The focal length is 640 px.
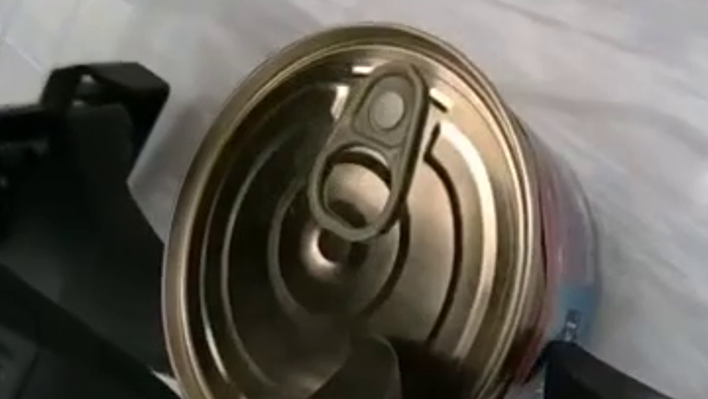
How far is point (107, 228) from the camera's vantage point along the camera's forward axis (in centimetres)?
15.7

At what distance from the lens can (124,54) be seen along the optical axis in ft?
0.805

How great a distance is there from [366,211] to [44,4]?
0.777 ft

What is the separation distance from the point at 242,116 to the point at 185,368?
0.050m

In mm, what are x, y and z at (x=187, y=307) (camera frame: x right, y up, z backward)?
(-32, -21, -126)

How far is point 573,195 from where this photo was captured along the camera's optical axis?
119 mm

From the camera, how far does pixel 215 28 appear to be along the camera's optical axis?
216mm

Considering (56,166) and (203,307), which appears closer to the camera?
(203,307)

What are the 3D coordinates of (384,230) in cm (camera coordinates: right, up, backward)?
(0.6, -0.6, -11.0)

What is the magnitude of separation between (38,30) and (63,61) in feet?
0.101

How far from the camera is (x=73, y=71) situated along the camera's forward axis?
0.648 ft

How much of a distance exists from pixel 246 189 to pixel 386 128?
0.110 feet

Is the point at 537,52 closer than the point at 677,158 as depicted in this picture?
No

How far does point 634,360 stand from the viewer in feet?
0.380

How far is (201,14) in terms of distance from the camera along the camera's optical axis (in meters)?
0.222

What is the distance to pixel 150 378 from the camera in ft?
0.422

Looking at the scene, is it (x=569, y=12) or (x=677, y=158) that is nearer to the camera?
(x=677, y=158)
